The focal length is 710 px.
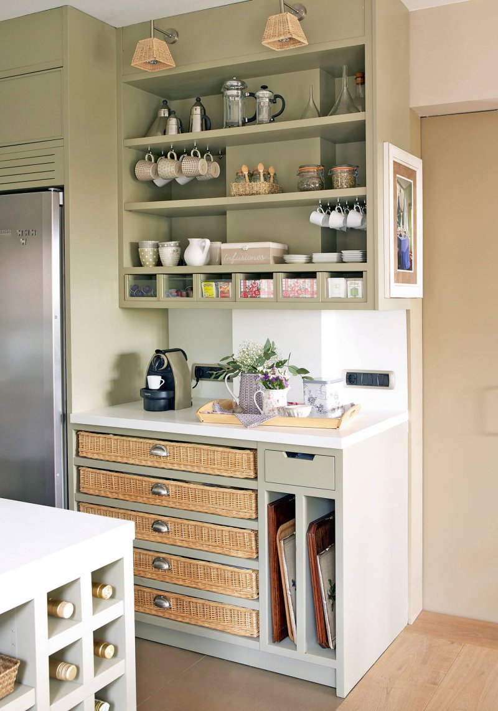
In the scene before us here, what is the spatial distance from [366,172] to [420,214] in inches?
16.5

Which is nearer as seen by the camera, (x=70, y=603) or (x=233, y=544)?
(x=70, y=603)

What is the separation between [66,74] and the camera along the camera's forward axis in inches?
117

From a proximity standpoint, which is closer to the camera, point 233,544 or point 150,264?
point 233,544

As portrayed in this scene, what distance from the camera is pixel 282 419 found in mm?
2691

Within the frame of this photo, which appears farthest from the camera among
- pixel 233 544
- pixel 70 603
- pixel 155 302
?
pixel 155 302

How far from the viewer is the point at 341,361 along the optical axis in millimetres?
3197

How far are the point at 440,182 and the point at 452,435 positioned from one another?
1.13 meters

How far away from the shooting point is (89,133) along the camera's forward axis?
10.2 feet

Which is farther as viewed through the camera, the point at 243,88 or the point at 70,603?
the point at 243,88

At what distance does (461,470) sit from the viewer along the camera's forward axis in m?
3.17

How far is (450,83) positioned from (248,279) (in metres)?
1.16

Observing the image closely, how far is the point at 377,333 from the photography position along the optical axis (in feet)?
10.2

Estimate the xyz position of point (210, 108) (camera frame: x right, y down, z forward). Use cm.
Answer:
(-18, -117, 336)

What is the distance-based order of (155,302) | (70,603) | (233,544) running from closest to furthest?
(70,603)
(233,544)
(155,302)

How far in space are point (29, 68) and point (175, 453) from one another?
5.80 feet

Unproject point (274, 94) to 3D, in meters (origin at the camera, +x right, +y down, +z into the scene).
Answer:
(0.11, -1.12, 3.06)

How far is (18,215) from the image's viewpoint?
306 centimetres

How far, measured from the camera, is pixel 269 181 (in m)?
3.05

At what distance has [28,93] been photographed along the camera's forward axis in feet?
10.1

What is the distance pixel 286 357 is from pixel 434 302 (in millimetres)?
711

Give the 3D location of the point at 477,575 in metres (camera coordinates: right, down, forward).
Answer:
(1.01, 0.97, 3.15)

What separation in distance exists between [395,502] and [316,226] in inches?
47.4
